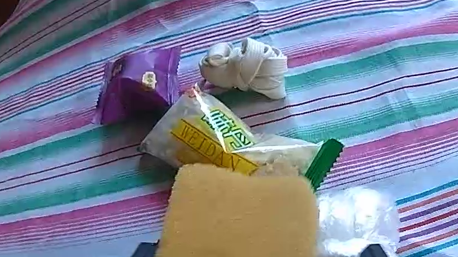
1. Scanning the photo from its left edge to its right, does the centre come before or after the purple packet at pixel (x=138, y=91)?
after
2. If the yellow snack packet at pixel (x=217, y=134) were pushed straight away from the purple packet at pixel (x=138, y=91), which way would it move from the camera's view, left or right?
right
